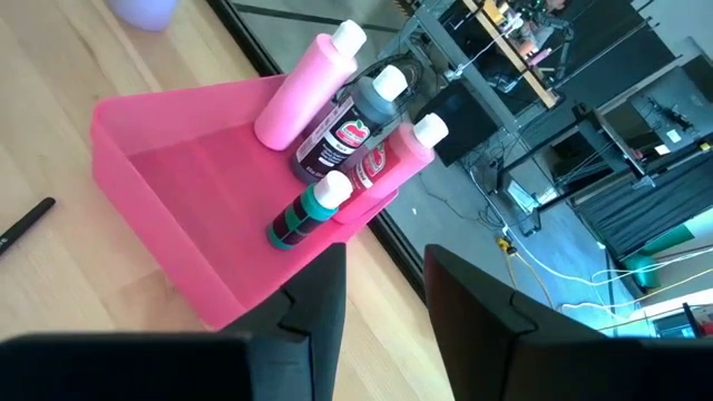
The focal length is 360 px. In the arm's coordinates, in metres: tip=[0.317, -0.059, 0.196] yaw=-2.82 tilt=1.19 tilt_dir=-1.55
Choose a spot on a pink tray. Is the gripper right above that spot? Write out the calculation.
Pink tray: pixel (196, 184)
Going straight down, the gripper lands at: (175, 399)
Offset right in the picture ≈ -0.038 m, after correcting for the viewing angle (in raw pixels, the point is right of the landing spot)
Offset up in the picture ≈ 0.175 m
Picture right, in the arm's axes = (cos(yaw), sin(yaw)) = (cos(-2.82), sin(-2.82)) = (-0.949, -0.316)
Picture up, in the arm's axes = (-sin(yaw), cos(yaw)) = (0.316, -0.949)
Move = offset right × picture right + offset up × picture up = -0.038 × (-0.949, -0.316) + 0.175 × (0.316, -0.949) = (0.091, -0.154) m
Target = tip + move = (0.317, -0.059) + (0.091, -0.154) = (0.408, -0.213) m
Length of the move = √(0.091² + (-0.154)²) = 0.179 m
Lined up (within 0.02 m)? 0.179 ≥ 0.02, so no
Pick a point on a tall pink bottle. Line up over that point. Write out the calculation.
Tall pink bottle: pixel (325, 67)
Going straight down, the gripper lands at: (175, 399)
Offset right in the picture ≈ 0.018 m
Offset up in the picture ≈ 0.266 m
Picture right, in the arm's axes = (cos(yaw), sin(yaw)) = (cos(-2.82), sin(-2.82)) = (-0.949, -0.316)
Picture up, in the arm's axes = (-sin(yaw), cos(yaw)) = (0.316, -0.949)
Move = offset right × picture right + offset up × picture up = 0.018 × (-0.949, -0.316) + 0.266 × (0.316, -0.949) = (0.067, -0.258) m
Target = tip + move = (0.317, -0.059) + (0.067, -0.258) = (0.384, -0.317) m
Length of the move = √(0.067² + (-0.258)²) = 0.267 m
Lined up before moving (within 0.02 m)? 0.267 ≥ 0.02, so no
